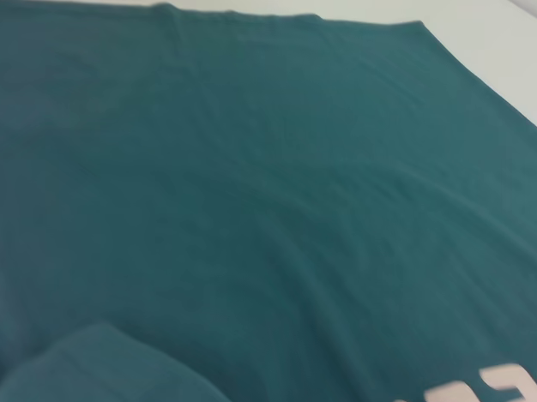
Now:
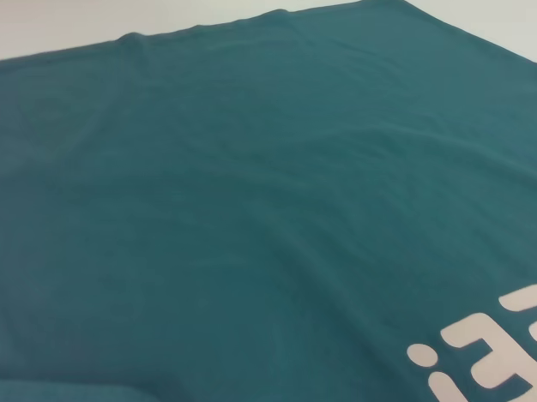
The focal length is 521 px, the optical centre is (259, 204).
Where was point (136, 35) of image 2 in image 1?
[170, 7]
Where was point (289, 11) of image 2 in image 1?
[322, 18]
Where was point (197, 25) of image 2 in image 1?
[231, 10]
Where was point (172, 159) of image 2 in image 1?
[193, 154]
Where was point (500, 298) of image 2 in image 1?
[480, 370]
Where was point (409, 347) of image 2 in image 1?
out of view
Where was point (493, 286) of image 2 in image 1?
[476, 357]
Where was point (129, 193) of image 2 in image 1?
[147, 182]
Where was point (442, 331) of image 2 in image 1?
[425, 391]
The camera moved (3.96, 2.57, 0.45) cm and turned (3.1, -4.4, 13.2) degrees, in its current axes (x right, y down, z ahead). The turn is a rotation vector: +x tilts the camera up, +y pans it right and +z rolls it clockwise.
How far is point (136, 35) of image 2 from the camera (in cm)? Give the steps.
Same point in image 1: (170, 7)
Lens distortion: small
Corrected for the turn = (170, 7) rotated by (-3.1, 4.4, -13.2) degrees = (174, 61)
Shift in x = 174 - 136 = 38 px
Pixels from centre = 174 - 259 = -85 px
Depth = (focal length · move right - pixels from centre · move ahead) / shift = (521 · 3.96 - (-85) · 0.45) / 38 = (2063.16 - (-38.25)) / 38 = 2101.41 / 38 = 55.3 cm
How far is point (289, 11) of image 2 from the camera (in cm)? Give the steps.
Same point in image 1: (322, 18)
Lens distortion: small
Corrected for the turn = (322, 18) rotated by (-3.1, 4.4, -13.2) degrees = (320, 34)
Shift in x = 320 - 289 = 31 px
Pixels from centre = 320 - 259 = 61 px
Depth = (focal length · move right - pixels from centre · move ahead) / shift = (521 · 3.96 - 61 · 0.45) / 31 = (2063.16 - 27.45) / 31 = 2035.71 / 31 = 65.7 cm
